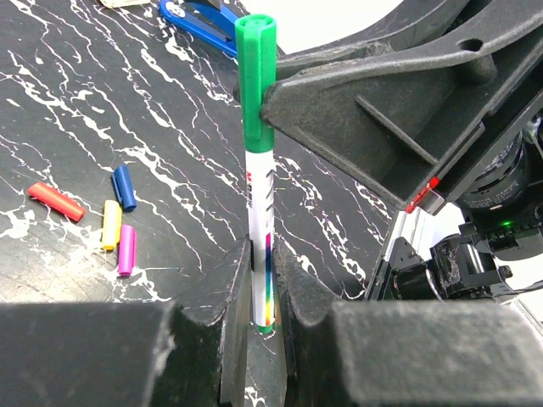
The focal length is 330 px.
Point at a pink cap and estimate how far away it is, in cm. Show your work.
Pixel: (125, 249)
Edge pixels: (125, 277), (127, 225)
Apparent size = sqrt((127 - 125)**2 + (277 - 225)**2) = 52 px
True size ~ 4.4 cm
Depth = focal length * true size / apparent size = 330 * 4.4 / 52 = 27.9 cm
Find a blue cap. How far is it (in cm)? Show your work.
Pixel: (124, 187)
Edge pixels: (118, 166), (129, 212)
Apparent size = sqrt((129 - 118)**2 + (212 - 166)**2) = 47 px
True size ~ 4.4 cm
Depth = focal length * true size / apparent size = 330 * 4.4 / 47 = 30.9 cm
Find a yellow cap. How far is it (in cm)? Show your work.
Pixel: (111, 224)
Edge pixels: (109, 250), (114, 200)
Apparent size = sqrt((114 - 109)**2 + (250 - 200)**2) = 50 px
True size ~ 4.4 cm
Depth = focal length * true size / apparent size = 330 * 4.4 / 50 = 29.0 cm
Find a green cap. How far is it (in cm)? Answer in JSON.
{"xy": [255, 76], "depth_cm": 9.7}
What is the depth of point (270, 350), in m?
0.326
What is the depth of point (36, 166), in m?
0.273
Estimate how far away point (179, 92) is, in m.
0.409
